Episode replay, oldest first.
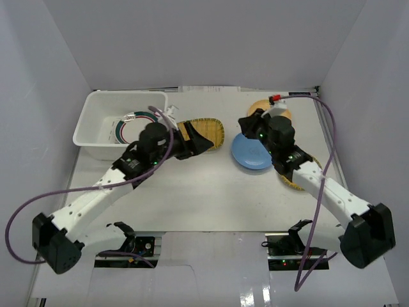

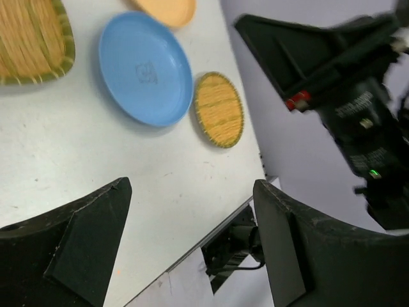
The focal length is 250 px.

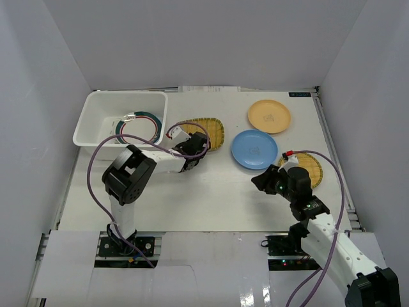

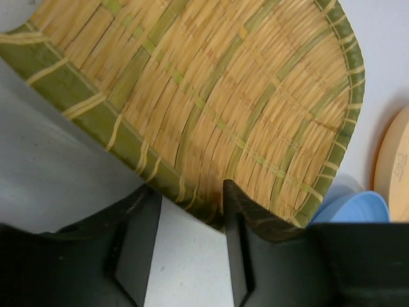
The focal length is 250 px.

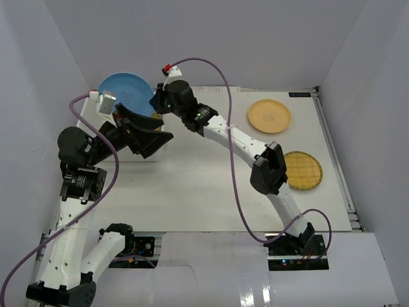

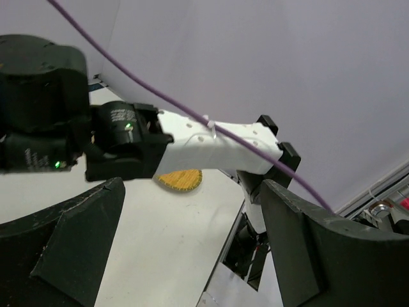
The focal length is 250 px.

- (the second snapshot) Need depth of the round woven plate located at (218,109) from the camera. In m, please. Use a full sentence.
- The camera sees the round woven plate located at (218,109) at a depth of 0.595 m.
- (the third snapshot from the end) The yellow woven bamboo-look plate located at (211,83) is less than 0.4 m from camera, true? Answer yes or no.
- Yes
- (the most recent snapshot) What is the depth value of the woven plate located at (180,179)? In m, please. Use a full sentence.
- The distance from the camera to the woven plate located at (180,179) is 0.773 m.
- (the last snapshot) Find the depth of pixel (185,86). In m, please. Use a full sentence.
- The distance between the lens and pixel (185,86) is 0.887 m.
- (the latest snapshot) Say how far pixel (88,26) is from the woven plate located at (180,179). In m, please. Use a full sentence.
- The distance separating pixel (88,26) and the woven plate located at (180,179) is roughly 0.577 m.
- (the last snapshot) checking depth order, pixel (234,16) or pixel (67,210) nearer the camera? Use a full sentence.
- In the depth comparison of pixel (234,16) and pixel (67,210), the closer one is pixel (67,210).
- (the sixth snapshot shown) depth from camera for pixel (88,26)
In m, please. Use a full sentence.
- From the lens, pixel (88,26) is about 0.802 m away.
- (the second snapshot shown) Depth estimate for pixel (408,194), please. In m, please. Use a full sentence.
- The distance between the lens and pixel (408,194) is 0.248 m.
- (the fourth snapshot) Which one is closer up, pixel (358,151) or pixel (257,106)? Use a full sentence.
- Of pixel (358,151) and pixel (257,106), the camera is closer to pixel (257,106).
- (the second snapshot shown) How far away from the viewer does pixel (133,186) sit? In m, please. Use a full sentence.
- Pixel (133,186) lies at roughly 0.413 m from the camera.
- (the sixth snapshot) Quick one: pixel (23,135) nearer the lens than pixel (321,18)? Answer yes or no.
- Yes
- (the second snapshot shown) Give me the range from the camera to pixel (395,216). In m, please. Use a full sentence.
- Seen from the camera, pixel (395,216) lies at a depth of 0.261 m.
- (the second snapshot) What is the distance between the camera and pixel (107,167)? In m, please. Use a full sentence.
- In camera coordinates, pixel (107,167) has a depth of 0.383 m.
